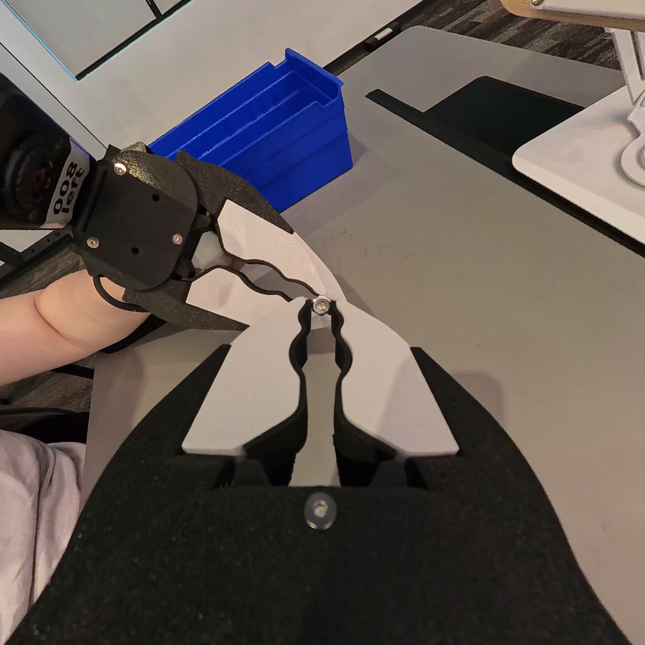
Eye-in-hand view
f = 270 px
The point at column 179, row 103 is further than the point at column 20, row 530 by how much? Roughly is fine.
72 inches
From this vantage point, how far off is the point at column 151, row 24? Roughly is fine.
71 inches
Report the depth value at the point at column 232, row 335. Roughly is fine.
13 inches
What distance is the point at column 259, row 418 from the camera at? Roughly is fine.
3 inches
